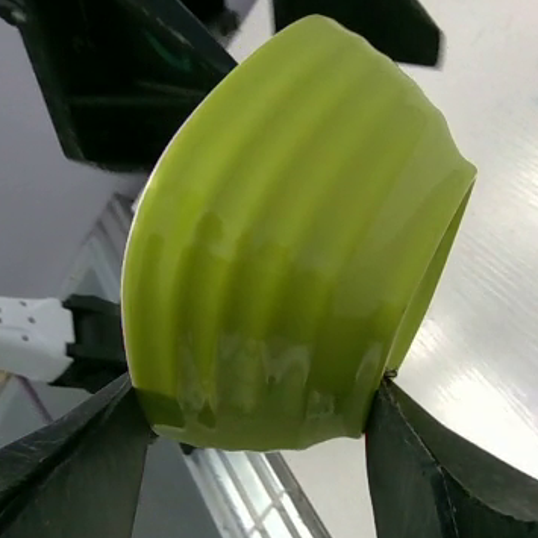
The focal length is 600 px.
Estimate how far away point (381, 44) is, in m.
0.24
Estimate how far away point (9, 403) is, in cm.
94.4
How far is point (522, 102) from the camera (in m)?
0.44
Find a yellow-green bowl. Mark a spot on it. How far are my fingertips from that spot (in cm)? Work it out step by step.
Where the fingertips would meet: at (255, 386), depth ~ 14.9 cm
Yellow-green bowl: at (300, 209), depth ~ 10.7 cm
Ahead = object depth - fingertip depth = 10.7 - 14.9 = -4.2 cm
Right of the fingertips ~ 1.0 cm
Down from the fingertips ~ -3.7 cm
Total distance = sqrt(ahead**2 + right**2 + down**2) = sqrt((-4.2)**2 + 1.0**2 + (-3.7)**2) = 5.7 cm
